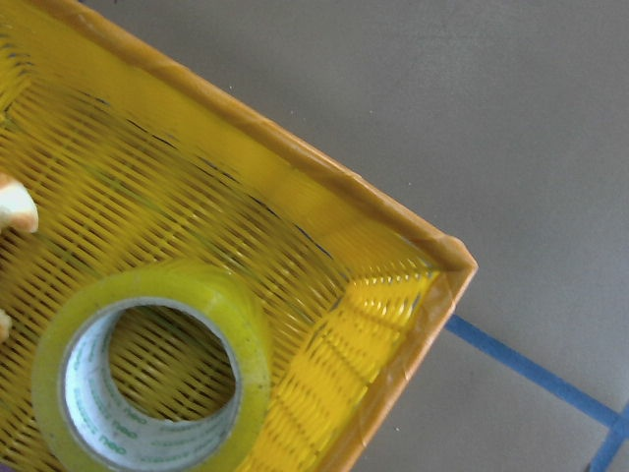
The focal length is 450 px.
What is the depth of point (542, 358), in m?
0.264
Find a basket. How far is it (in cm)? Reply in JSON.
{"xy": [144, 167], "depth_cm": 25.4}
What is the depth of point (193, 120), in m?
0.218
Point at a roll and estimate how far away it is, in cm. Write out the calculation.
Position in the image: (92, 428)
Opposite edges: (33, 366), (269, 366)
Apparent span = 269 − 33 = 236 px
Actual span ≈ 10.9 cm
Depth = focal length × actual span / apparent span = 450 × 10.9 / 236 = 20.8 cm
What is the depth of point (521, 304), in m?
0.264
